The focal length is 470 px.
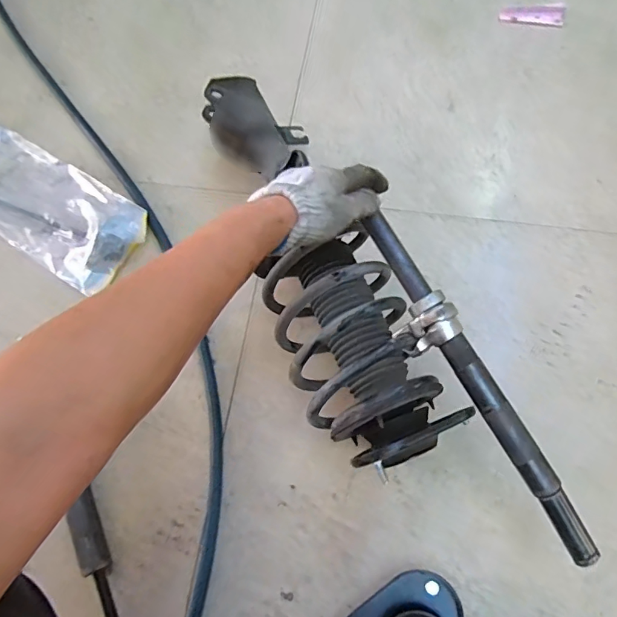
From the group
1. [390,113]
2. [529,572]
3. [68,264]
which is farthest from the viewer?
[390,113]

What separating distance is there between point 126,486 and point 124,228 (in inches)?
13.93

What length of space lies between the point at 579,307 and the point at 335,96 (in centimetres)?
53.3

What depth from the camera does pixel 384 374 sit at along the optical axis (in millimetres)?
511

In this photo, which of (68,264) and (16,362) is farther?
(68,264)

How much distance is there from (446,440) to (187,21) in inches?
34.27

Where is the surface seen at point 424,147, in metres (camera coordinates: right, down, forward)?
(0.199, -0.265, 0.761)

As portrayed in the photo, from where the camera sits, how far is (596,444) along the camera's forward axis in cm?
56.2

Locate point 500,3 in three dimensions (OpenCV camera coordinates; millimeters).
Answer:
(371, -578, 862)

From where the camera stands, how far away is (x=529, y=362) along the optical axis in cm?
60.6

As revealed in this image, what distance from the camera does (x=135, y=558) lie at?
22.44 inches

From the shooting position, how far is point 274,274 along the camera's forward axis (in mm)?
542

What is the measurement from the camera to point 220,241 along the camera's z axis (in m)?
0.380

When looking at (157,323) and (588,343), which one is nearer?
(157,323)

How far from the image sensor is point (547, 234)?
67.8cm

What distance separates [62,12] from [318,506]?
1.027 metres

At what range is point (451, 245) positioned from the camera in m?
0.687

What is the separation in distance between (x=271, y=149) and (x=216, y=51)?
0.316 metres

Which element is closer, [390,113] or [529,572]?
[529,572]

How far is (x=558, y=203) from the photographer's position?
0.692m

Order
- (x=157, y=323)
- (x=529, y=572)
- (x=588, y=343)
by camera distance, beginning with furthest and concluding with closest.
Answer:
(x=588, y=343)
(x=529, y=572)
(x=157, y=323)

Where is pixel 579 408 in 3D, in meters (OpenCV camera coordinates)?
(0.366, 0.135, 0.579)

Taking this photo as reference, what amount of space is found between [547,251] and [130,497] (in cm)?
66.1
